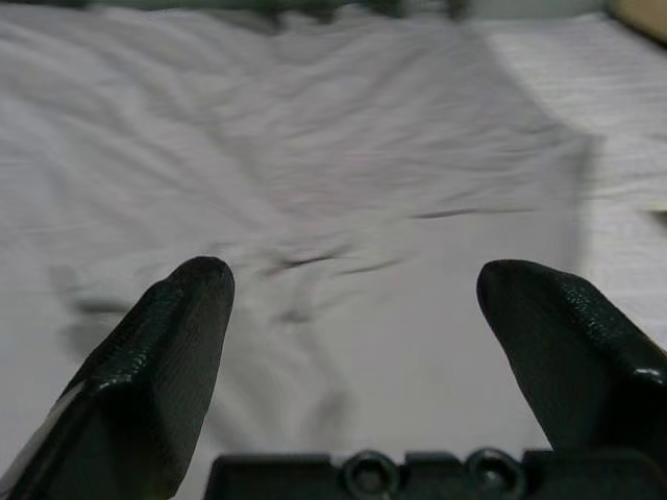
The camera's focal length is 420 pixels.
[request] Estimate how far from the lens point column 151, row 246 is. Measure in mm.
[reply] 387 millimeters, roughly.
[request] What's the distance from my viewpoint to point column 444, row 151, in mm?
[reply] Around 534 millimeters.
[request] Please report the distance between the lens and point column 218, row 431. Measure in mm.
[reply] I'd estimate 229 millimeters.
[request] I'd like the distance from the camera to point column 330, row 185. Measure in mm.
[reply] Somewhere near 481 millimeters.
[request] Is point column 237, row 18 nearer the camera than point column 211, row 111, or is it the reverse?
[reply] Point column 211, row 111 is in front.
